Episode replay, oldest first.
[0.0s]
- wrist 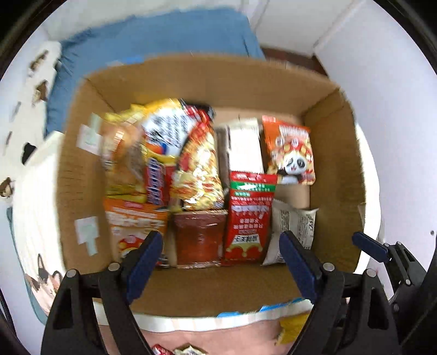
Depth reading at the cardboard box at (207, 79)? Looks like 17.3 cm.
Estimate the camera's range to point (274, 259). Looks like 21.8 cm.
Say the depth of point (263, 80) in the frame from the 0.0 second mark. Estimated at 17.3 cm.
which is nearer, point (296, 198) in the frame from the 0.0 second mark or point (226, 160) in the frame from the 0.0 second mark It's point (226, 160) in the frame from the 0.0 second mark.
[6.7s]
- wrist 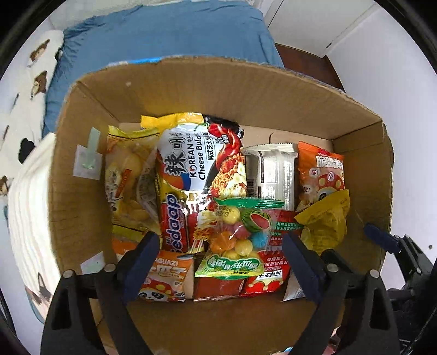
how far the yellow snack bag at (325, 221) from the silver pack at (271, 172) approx 8.4 cm
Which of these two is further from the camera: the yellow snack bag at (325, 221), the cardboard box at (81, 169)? the yellow snack bag
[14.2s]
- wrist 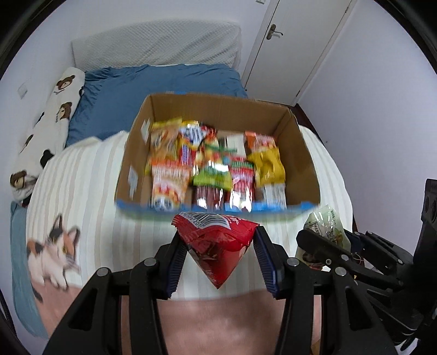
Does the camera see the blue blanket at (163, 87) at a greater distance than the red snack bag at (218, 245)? yes
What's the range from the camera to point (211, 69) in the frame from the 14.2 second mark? Roughly 102.0 cm.
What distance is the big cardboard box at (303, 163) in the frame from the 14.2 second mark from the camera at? 29.1 cm.
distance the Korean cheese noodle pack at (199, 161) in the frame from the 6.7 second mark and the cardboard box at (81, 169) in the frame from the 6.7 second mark Straight line: 11.7 cm.
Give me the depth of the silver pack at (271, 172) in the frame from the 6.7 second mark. That's 17.0 cm.
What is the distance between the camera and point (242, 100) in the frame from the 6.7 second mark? Roughly 14.4 cm from the viewpoint.
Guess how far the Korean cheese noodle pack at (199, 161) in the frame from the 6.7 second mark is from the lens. 15.5 cm, roughly.
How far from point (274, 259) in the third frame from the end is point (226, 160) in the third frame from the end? It's about 15.6 cm.
